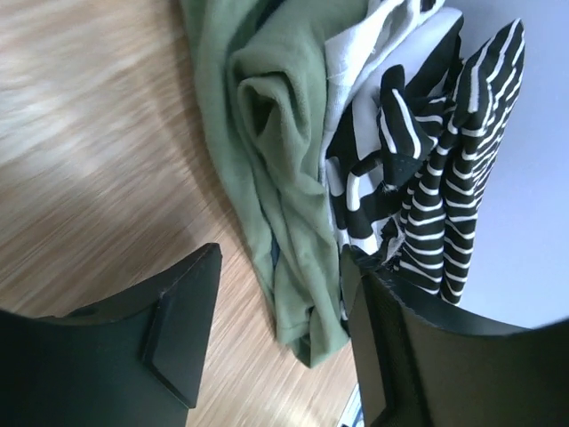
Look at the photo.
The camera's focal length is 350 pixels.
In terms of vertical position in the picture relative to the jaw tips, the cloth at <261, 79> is further up.
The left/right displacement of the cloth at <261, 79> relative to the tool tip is 0.2 inches left.
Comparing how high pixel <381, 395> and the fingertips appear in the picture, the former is lower.
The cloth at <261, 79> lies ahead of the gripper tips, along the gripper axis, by 1.0 inches.
